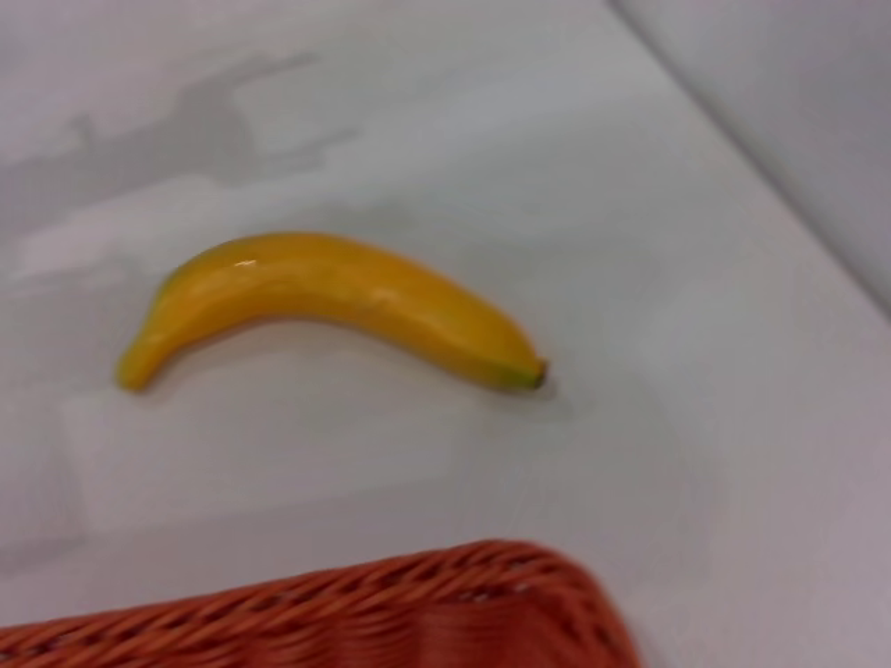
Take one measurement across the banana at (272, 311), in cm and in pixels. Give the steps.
Real span ≈ 15.5 cm
Edge pixels: (148, 311), (503, 311)
Span in the image = 503 − 148 = 355 px
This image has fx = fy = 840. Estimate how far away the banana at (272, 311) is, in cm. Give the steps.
Depth = focal length × real span / span in the image = 840 × 15.5 / 355 = 36.7 cm
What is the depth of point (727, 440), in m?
0.372
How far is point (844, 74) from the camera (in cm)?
37.5
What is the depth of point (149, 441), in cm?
36.3
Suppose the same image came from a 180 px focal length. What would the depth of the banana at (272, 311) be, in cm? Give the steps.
Depth = focal length × real span / span in the image = 180 × 15.5 / 355 = 7.9 cm
